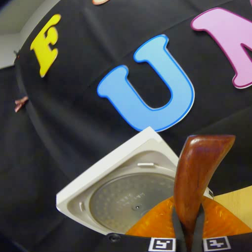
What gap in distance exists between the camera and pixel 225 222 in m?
0.067

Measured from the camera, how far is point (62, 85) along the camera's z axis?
0.565 metres

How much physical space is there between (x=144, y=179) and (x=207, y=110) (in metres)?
0.338

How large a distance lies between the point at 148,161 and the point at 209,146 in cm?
14.1

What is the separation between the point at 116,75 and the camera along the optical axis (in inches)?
19.83

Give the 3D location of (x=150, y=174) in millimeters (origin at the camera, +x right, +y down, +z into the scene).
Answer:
(32, 80, 220)

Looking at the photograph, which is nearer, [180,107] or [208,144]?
[208,144]

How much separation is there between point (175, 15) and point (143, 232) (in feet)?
1.833

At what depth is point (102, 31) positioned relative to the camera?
1.577 feet

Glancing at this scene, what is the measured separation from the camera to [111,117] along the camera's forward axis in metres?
0.546

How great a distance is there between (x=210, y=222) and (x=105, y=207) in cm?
20.1

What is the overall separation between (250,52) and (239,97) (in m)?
0.167

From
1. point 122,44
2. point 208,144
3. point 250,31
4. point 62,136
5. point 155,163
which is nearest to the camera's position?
point 208,144

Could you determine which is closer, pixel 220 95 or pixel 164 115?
pixel 220 95

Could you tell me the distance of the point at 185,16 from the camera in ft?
1.157

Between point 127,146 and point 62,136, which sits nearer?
point 127,146

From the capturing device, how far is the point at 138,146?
204 millimetres

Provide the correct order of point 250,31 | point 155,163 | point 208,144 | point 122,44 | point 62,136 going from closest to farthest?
point 208,144 < point 155,163 < point 250,31 < point 122,44 < point 62,136

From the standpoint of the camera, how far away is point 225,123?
419 mm

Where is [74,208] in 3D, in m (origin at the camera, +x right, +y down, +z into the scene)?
(-0.100, 0.146, 0.219)

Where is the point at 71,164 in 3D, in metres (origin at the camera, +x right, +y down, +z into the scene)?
(-0.246, 0.178, 0.630)

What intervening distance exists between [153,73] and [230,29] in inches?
11.35

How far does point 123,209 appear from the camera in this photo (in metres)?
0.241
